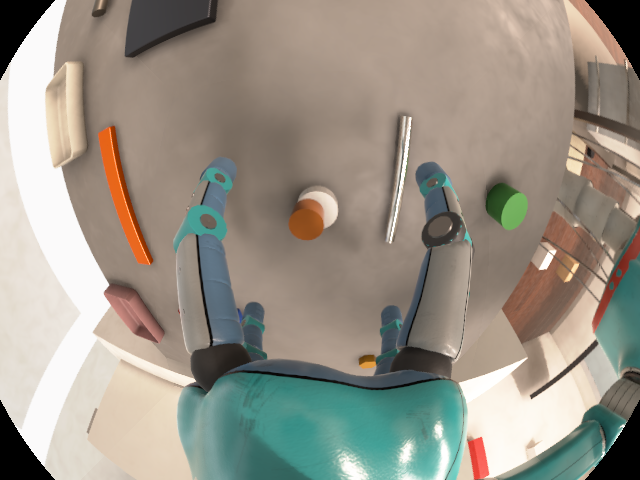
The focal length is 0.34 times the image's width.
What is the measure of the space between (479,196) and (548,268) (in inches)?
89.35

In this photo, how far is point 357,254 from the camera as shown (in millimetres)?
210

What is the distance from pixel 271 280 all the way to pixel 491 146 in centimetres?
26.7

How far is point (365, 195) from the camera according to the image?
177mm

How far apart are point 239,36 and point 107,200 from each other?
251 mm

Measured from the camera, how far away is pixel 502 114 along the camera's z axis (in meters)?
0.123

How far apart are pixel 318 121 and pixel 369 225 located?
0.330 feet

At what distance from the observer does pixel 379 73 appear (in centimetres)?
12.3

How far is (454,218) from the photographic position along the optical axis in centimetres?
5.7

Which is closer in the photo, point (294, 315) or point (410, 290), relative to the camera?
point (410, 290)

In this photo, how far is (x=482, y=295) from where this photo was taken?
0.245 m

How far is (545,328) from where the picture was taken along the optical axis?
1.873 meters

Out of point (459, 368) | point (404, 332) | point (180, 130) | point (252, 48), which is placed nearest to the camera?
point (404, 332)

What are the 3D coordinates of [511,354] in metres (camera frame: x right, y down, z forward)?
(0.634, 0.379, 0.438)

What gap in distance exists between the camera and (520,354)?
0.425 metres

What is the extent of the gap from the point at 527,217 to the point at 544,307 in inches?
118.62

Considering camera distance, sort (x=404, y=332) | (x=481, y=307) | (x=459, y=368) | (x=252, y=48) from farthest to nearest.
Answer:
1. (x=459, y=368)
2. (x=481, y=307)
3. (x=252, y=48)
4. (x=404, y=332)

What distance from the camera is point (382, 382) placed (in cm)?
3.4

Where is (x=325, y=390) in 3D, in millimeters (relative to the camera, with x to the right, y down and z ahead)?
(1, 23, 27)

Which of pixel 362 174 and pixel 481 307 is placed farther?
pixel 481 307

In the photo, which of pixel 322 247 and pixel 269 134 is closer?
pixel 269 134

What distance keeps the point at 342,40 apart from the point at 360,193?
0.128 meters

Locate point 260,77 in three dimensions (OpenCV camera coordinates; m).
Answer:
(-0.045, -0.123, 0.126)
